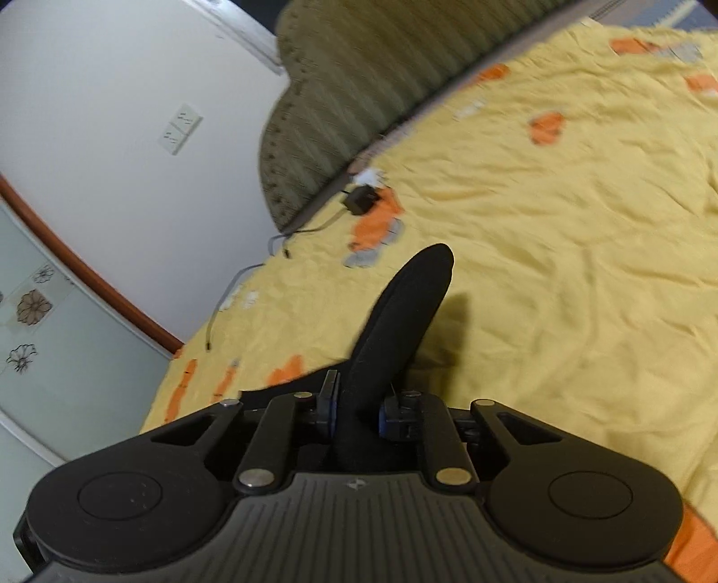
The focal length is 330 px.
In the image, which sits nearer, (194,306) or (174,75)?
(174,75)

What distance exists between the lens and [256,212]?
3.461 feet

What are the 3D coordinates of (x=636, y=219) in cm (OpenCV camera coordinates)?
(18.7, -5.7, 16.4)

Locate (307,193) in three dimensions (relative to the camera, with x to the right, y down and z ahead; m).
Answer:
(-0.168, -0.350, 1.030)

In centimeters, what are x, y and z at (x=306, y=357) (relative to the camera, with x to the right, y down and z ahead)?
(-6.3, 6.5, 38.8)

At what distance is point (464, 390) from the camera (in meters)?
0.198

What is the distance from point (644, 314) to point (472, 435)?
141 millimetres

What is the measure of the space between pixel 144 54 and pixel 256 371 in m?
1.133

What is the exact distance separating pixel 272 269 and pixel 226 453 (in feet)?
2.358

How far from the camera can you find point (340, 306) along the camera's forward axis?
39.9cm

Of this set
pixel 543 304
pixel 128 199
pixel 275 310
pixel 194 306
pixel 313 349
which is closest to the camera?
pixel 543 304

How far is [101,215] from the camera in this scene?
3.010ft

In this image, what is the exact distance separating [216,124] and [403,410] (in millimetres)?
1111

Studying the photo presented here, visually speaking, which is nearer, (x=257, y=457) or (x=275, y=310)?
(x=257, y=457)

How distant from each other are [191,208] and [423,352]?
1038mm

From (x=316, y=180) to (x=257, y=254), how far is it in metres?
0.329

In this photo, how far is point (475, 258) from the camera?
270mm

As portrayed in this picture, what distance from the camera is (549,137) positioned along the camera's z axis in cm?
27.5

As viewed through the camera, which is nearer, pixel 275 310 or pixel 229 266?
pixel 275 310

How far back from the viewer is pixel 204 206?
1.007m

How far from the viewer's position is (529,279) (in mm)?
214

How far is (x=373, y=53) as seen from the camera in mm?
848

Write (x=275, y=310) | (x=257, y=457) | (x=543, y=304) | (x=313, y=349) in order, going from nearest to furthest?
(x=257, y=457), (x=543, y=304), (x=313, y=349), (x=275, y=310)
